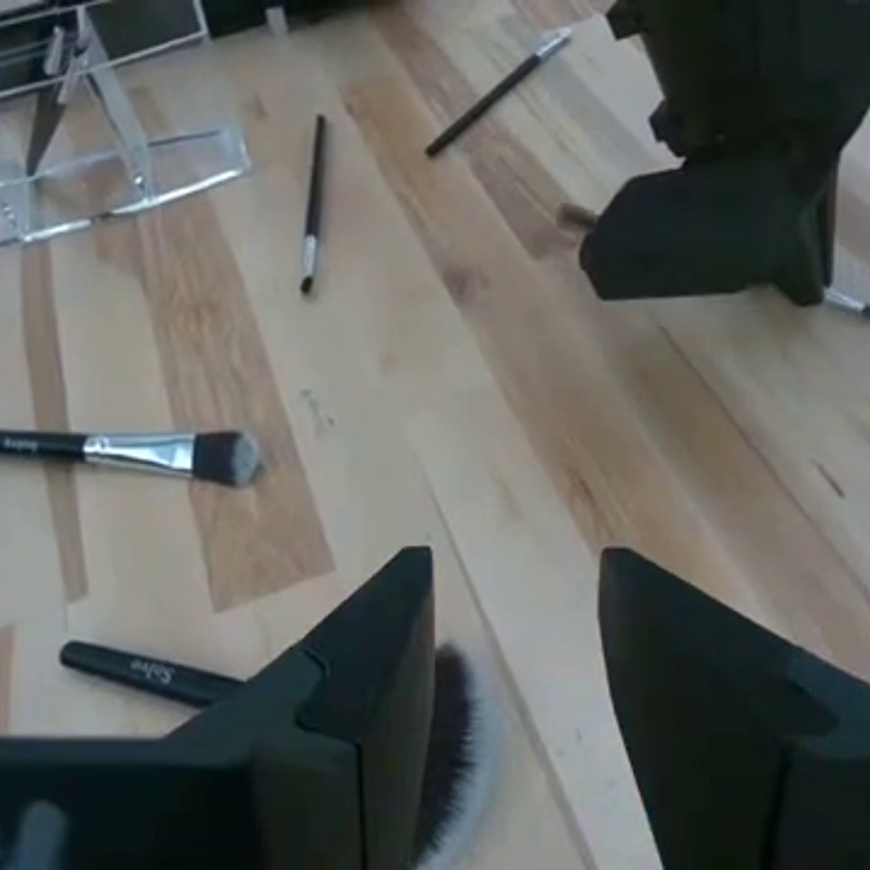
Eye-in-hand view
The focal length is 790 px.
The side offset from the fingertips to the makeup brush near x=216, y=457 works out to 4 inches left.
The fingertips would draw even with the makeup brush near x=216, y=457 after a forward move of 7 inches.
Seen from the hand camera, aiming at the thin dark brush handle near x=506, y=85 calls for a shift up.
The axial distance from the jaws to the thin dark brush handle near x=506, y=85 is 16 inches.
